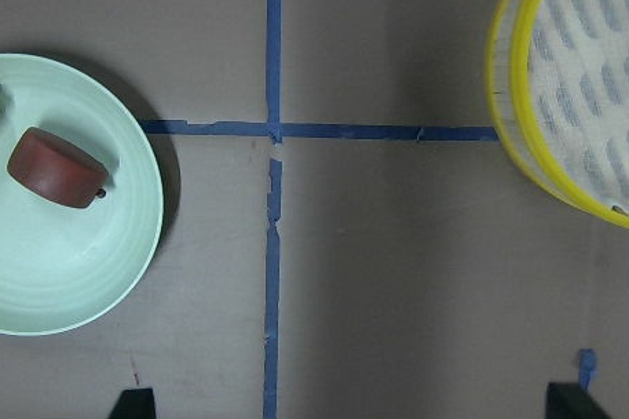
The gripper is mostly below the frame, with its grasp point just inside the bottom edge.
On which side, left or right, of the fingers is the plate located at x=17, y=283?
Left

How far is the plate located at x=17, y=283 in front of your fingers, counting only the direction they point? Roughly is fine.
About 0.31 metres

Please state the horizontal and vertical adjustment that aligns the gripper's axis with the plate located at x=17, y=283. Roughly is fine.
0.22 metres left and 0.06 metres down

